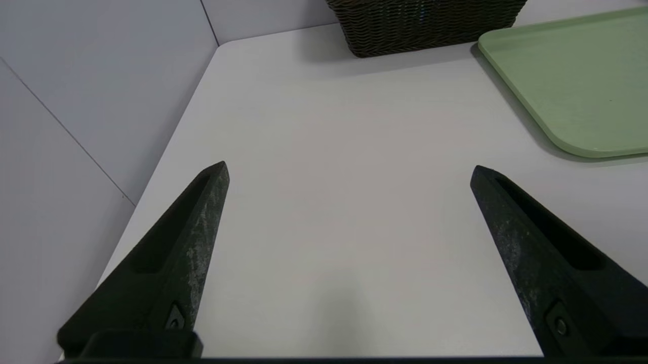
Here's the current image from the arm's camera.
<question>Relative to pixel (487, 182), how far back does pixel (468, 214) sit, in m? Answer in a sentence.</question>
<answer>The additional distance from the camera to pixel (468, 214), beyond pixel (487, 182), is 0.159 m.</answer>
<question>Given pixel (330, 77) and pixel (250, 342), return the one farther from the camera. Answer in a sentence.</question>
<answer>Out of pixel (330, 77) and pixel (250, 342), the one further from the camera is pixel (330, 77).</answer>
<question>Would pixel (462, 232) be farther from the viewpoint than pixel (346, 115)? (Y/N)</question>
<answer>N.</answer>
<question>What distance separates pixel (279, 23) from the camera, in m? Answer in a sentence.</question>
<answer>Seen from the camera, pixel (279, 23) lies at a depth of 0.609 m.</answer>
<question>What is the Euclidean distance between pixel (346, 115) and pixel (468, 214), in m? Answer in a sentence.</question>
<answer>The Euclidean distance from pixel (346, 115) to pixel (468, 214) measures 0.189 m.</answer>
